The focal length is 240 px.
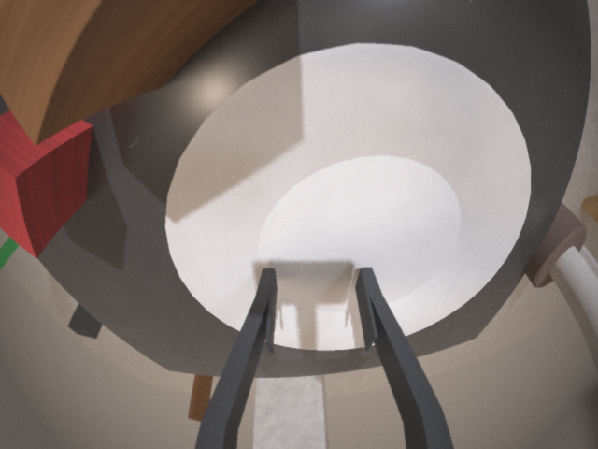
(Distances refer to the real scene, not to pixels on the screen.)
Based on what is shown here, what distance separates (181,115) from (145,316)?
0.21 m

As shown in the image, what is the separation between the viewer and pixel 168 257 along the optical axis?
0.14m

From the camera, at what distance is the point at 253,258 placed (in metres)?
0.13

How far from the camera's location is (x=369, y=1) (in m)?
0.06

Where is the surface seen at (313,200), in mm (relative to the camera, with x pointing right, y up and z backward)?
(7, 11, -112)

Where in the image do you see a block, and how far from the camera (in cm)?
(48, 183), 6.5 cm

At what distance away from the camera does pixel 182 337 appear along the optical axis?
0.22 m

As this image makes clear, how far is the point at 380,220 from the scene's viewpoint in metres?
0.12

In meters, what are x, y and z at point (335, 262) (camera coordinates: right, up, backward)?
(0.022, -0.022, -0.139)

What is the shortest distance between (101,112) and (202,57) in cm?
6.1

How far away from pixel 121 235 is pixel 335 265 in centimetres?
14.2

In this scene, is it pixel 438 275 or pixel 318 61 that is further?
pixel 438 275

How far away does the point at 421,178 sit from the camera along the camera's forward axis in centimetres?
10.4

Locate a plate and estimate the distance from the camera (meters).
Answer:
[349,192], 0.109 meters

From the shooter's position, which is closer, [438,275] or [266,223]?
[266,223]

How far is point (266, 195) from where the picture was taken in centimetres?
10.6

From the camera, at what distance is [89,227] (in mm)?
125

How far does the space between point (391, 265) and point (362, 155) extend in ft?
0.26

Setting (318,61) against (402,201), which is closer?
(318,61)
